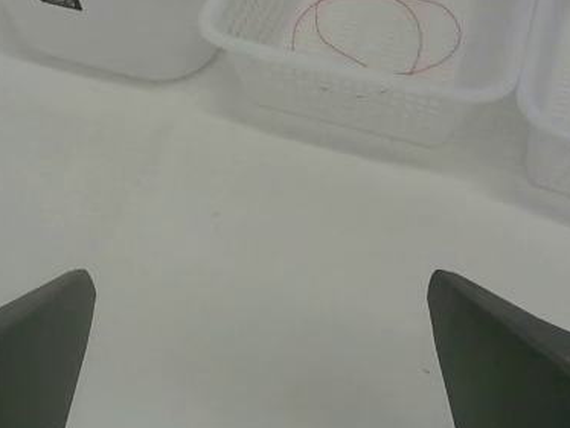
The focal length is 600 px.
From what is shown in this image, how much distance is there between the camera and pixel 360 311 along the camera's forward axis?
46.0 cm

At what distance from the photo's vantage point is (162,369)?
0.433 metres

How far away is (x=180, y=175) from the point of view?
1.760ft

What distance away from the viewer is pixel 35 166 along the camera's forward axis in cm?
54.2

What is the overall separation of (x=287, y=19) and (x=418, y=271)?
322 millimetres

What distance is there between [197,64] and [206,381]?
32.0cm

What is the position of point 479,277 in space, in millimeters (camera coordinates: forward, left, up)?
(477, -154, -51)

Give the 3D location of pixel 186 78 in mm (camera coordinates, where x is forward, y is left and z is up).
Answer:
(607, 101, 139)

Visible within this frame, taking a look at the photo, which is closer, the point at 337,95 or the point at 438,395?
the point at 438,395

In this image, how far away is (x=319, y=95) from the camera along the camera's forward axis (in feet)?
1.667

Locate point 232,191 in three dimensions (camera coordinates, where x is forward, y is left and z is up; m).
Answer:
(0.526, 0.047, 0.020)

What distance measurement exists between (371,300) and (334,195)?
0.344 feet

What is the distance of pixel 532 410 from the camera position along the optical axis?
9.5cm

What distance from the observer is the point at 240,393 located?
1.387 ft

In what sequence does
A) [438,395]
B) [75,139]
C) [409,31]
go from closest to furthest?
[438,395], [75,139], [409,31]

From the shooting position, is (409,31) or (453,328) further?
(409,31)

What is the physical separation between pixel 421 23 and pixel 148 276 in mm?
401

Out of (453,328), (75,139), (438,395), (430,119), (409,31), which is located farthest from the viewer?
(409,31)

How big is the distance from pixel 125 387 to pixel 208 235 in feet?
0.463

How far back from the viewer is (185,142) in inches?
22.01

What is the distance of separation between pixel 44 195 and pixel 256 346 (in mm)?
240

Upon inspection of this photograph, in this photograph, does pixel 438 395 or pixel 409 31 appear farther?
pixel 409 31

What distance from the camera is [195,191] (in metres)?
0.526
